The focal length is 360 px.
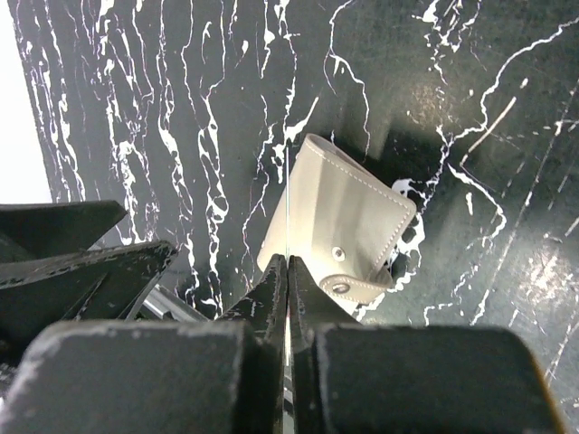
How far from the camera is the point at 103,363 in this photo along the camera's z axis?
3.2 centimetres

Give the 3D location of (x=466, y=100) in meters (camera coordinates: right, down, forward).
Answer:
(0.079, -0.055, 0.161)

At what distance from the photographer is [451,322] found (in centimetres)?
19.9

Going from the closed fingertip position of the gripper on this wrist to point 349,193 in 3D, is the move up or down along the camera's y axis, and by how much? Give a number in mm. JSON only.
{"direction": "up", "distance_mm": 35}

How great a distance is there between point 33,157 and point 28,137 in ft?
0.101

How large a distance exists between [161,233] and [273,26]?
0.788 ft

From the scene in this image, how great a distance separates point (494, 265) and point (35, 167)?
0.624 metres

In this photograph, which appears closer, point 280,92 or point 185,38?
point 280,92

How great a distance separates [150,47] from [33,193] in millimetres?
404

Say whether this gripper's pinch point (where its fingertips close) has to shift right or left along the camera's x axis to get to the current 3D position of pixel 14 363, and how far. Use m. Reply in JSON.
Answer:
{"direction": "left", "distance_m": 0.109}

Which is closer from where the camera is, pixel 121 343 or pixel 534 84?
pixel 121 343

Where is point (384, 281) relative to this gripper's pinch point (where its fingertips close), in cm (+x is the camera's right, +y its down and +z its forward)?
(5.5, 1.6, 5.8)

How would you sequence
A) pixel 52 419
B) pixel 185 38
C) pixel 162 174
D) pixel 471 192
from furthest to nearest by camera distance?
pixel 162 174 > pixel 185 38 > pixel 471 192 > pixel 52 419

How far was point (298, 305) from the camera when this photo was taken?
93mm

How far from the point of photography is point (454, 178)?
0.175 meters

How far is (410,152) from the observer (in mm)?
185

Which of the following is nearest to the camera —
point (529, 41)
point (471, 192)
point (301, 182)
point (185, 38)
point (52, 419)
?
point (52, 419)

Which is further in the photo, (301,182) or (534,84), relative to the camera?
(301,182)

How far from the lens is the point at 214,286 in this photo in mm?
337

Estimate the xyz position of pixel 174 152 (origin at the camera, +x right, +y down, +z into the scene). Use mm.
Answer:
(-105, -61, 312)

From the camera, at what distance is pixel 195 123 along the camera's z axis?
0.283 m

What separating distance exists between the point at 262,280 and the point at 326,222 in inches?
4.01

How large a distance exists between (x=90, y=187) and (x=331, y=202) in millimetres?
369

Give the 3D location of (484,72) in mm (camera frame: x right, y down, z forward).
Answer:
(84, -65, 154)

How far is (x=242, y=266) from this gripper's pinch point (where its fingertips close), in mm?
158

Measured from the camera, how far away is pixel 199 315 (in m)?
0.373

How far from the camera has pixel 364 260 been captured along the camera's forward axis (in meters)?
0.205
